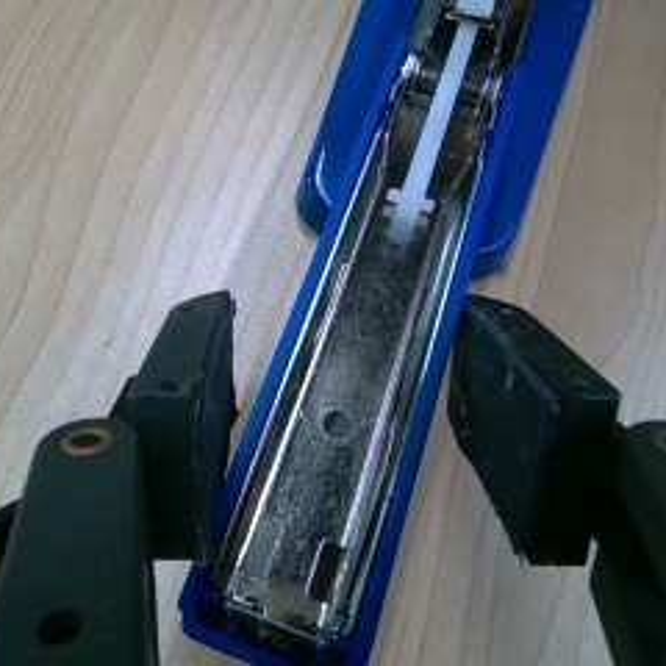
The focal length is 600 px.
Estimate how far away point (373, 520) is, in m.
0.08
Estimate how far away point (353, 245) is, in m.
0.09
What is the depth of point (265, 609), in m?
0.07
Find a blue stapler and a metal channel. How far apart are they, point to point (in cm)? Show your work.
Blue stapler: pixel (420, 173), depth ≈ 10.1 cm
Metal channel: pixel (314, 503), depth ≈ 7.8 cm
Gap in the image plane ≈ 5.3 cm
Depth gap = 10.1 - 7.8 = 2.3 cm
Distance = √(gap in the image plane² + depth gap²) = √(5.3² + 2.3²) = 5.8 cm
